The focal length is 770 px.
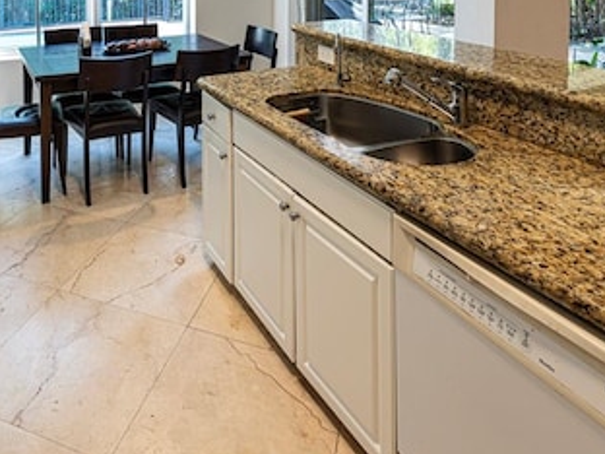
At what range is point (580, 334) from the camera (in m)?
1.27

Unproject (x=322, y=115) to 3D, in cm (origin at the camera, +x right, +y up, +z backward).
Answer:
(8, 45, -310)

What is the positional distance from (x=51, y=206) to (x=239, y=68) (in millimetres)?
1522

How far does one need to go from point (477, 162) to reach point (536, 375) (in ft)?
2.56

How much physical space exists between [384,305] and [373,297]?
59 mm

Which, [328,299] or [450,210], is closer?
[450,210]

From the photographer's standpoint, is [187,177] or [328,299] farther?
[187,177]

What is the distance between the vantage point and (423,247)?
68.1 inches

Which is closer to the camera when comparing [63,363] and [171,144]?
[63,363]

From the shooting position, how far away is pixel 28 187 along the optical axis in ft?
15.5

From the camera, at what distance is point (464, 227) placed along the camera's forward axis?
1570mm

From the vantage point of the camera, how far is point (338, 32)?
343 cm

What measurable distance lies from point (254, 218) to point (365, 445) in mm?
992

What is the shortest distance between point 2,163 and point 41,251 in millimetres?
1766

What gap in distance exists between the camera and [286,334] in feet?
8.63

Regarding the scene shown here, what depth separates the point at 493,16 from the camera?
4992mm

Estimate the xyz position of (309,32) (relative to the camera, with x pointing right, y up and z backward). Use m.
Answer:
(0.03, 0.92, -3.58)

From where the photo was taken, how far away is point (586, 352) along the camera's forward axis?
127 cm

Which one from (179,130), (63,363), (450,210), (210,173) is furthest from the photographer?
(179,130)

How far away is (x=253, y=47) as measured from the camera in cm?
562

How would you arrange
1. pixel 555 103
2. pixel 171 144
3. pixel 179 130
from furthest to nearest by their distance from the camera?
pixel 171 144
pixel 179 130
pixel 555 103

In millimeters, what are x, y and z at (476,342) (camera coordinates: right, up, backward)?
(345, -229, -1581)

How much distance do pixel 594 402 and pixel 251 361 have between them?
1.65m
